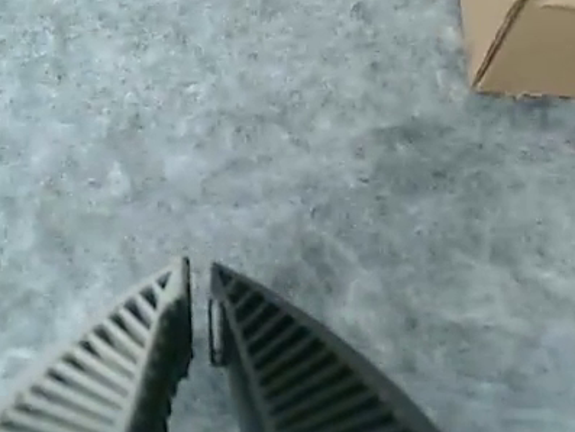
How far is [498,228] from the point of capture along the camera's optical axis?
166 mm

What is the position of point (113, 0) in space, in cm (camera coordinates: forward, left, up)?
(18.1, 4.9, 6.1)

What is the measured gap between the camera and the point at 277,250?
16.1 cm

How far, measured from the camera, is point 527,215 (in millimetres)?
167

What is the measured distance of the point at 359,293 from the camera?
16.0 cm

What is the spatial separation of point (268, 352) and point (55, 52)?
0.116 metres

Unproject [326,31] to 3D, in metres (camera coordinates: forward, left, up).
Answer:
(0.181, -0.011, 0.052)

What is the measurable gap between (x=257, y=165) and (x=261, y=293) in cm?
5.8

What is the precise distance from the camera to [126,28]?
0.584 feet

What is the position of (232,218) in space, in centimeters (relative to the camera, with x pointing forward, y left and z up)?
(16.3, 1.4, -0.1)

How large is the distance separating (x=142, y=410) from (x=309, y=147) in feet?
0.311

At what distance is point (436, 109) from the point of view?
6.92 inches

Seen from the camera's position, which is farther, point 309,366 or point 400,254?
point 400,254

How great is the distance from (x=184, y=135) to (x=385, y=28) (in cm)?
6.5

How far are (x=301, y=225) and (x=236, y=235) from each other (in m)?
0.016

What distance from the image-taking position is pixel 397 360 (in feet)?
0.511

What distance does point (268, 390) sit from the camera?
0.094m

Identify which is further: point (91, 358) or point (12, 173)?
point (12, 173)

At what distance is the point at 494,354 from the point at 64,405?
0.342 feet

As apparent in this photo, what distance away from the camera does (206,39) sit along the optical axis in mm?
178

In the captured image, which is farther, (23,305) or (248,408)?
(23,305)
